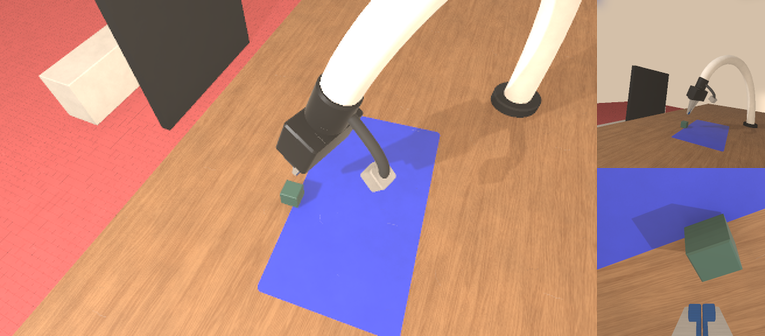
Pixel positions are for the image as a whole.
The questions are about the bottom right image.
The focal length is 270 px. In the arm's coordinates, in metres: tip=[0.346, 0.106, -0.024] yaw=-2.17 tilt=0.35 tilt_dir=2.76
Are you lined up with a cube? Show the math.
Cube: pixel (711, 248)
Going straight down, the gripper lands at: (696, 258)
Gap right in the picture ~ 0.010 m
Gap up in the picture ~ 0.010 m
Picture right, in the arm's axes = (cos(yaw), sin(yaw)) = (cos(-2.17), sin(-2.17)) = (-0.564, -0.826)
Picture up, in the arm's axes = (-sin(yaw), cos(yaw)) = (0.826, -0.564)
Move = gap right * picture right + gap up * picture up = 0.010 * (-0.564, -0.826) + 0.010 * (0.826, -0.564) = (0.003, -0.014) m
Goal = tip + move = (0.346, 0.106) + (0.003, -0.014) = (0.349, 0.092) m
Length of the move = sqrt(0.003**2 + (-0.014)**2) = 0.014 m
Lined up (within 0.02 m)? 0.014 < 0.02, so yes
